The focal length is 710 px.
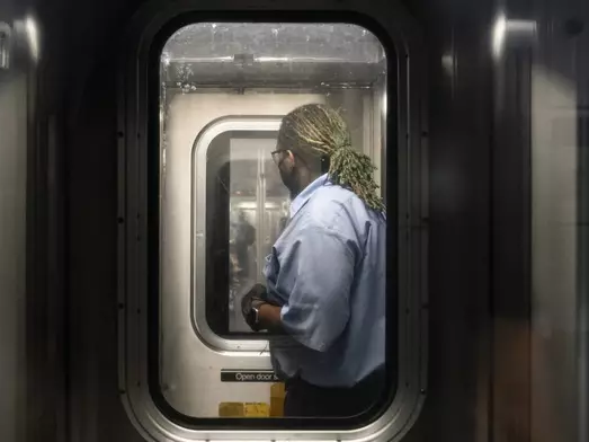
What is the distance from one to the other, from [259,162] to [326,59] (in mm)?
369

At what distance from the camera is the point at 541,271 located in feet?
5.72

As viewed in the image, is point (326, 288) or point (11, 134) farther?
point (326, 288)

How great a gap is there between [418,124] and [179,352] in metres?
0.95

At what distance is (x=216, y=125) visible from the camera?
2356mm

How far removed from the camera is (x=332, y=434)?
1.98 meters

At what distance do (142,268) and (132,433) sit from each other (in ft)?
1.47

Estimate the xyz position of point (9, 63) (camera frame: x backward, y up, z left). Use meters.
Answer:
(-1.63, 0.36, 0.66)

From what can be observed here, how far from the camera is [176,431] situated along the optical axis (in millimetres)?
1974

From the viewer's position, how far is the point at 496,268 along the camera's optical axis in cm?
182

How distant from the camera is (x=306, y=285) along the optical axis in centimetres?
201

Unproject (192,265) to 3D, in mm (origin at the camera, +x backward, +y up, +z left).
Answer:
(-2206, -138, 319)

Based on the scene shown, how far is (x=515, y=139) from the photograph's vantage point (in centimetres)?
177

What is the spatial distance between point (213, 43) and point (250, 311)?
31.6 inches

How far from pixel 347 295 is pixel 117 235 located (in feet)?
2.17

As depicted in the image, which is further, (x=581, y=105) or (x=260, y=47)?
(x=260, y=47)

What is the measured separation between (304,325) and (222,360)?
434 millimetres

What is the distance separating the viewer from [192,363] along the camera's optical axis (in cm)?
220

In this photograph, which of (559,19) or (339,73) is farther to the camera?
(339,73)

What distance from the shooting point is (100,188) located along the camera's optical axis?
1905mm

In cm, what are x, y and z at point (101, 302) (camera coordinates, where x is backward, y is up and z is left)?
(-191, -22, 52)
